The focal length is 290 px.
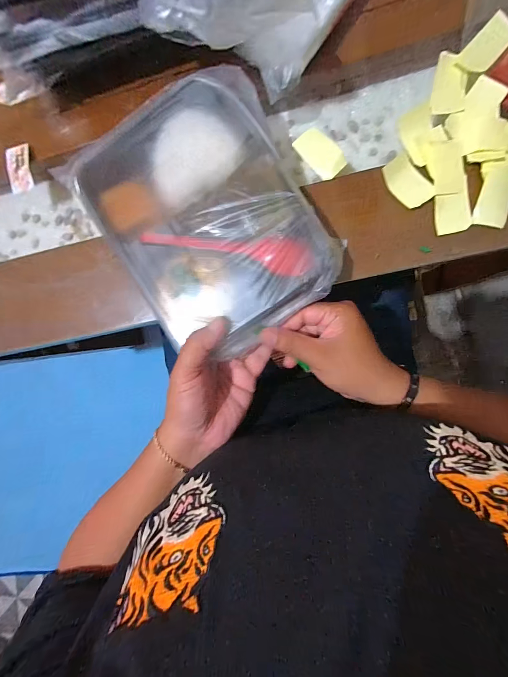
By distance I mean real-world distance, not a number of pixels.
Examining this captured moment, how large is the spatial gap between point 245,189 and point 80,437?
71.18 inches

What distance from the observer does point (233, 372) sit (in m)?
0.287

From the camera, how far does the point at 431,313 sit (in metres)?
0.997

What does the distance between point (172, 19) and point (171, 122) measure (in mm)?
68

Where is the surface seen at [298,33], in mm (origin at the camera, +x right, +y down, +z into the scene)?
(40, -275, 264)

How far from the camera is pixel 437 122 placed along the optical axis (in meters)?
0.283

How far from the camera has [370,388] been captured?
26.3 centimetres

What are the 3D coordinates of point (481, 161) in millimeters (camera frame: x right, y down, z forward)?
(211, -165, 272)

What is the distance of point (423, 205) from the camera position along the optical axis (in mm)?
286

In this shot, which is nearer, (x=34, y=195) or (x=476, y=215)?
(x=476, y=215)

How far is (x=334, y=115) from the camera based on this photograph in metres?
0.339

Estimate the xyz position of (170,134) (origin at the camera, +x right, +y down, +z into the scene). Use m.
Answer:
(-0.079, -0.194, 0.279)

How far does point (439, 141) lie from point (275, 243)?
19.3 cm

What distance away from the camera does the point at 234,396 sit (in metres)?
0.282

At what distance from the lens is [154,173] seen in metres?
0.280

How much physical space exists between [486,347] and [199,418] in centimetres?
95.6

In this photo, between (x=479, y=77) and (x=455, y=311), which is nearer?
(x=479, y=77)

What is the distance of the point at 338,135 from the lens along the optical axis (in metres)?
0.339

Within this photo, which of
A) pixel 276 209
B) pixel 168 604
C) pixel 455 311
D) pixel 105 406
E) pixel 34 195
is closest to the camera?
pixel 168 604

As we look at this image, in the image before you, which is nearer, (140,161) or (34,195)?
(140,161)

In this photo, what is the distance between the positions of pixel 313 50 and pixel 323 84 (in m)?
0.061

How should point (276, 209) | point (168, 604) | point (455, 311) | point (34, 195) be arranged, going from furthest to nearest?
point (455, 311) > point (34, 195) > point (276, 209) > point (168, 604)

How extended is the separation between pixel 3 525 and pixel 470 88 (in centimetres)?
201.9
